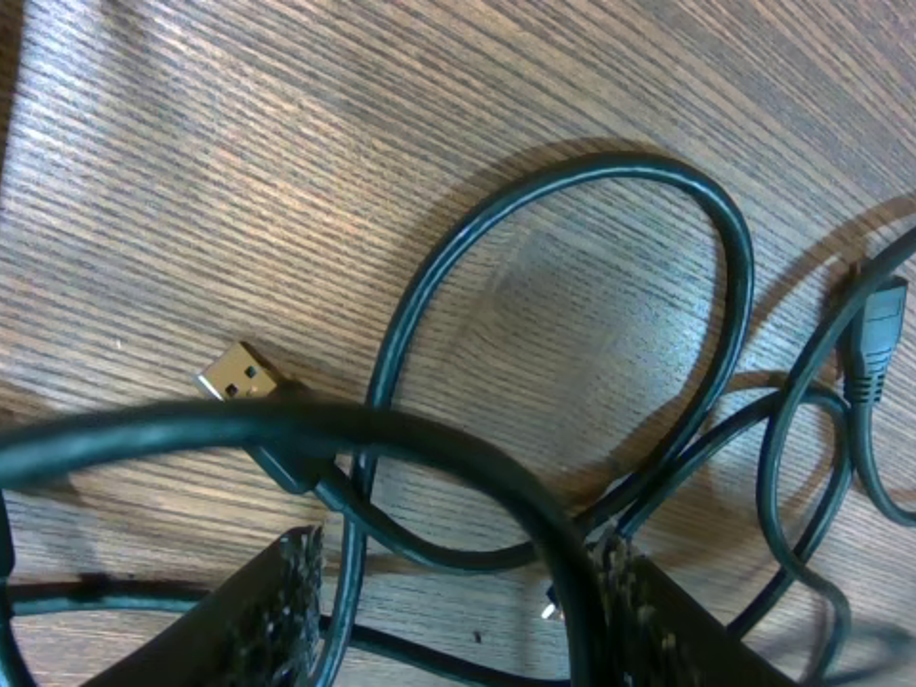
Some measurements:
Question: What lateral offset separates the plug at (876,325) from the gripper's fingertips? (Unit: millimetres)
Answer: Just about 117 mm right.

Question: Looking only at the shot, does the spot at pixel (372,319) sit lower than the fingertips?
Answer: No.

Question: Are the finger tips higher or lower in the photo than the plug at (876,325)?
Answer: The finger tips are lower in the photo.

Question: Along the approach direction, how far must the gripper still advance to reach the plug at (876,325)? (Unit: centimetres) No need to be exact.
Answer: About 9 cm.

